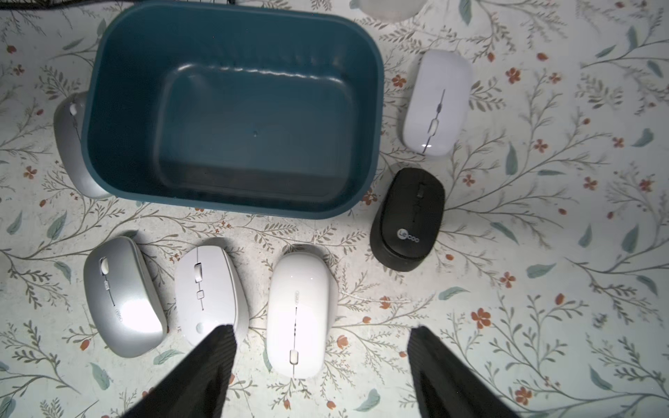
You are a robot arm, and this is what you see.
The gripper's vertical error to the white mouse at pixel <440, 98>, expressed in its own frame, is 2.9 in up.
Measured sideways from the fingers, the position of the white mouse at pixel <440, 98> is 4.5 in to the right.
For the fingers to line up with the dark teal storage box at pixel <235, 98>, the hand should shift 3.9 in to the left.
The side offset from the fingertips to the black mouse at pixel <407, 221> works out to 3.0 in to the right.
Projected onto the approach axis, the distance from the fingertips to the black mouse at pixel <407, 221> comes to 5.1 in.
Depth-wise, along the approach, the white mouse at pixel <440, 98> lies in front of the fingers by 7.8 in.
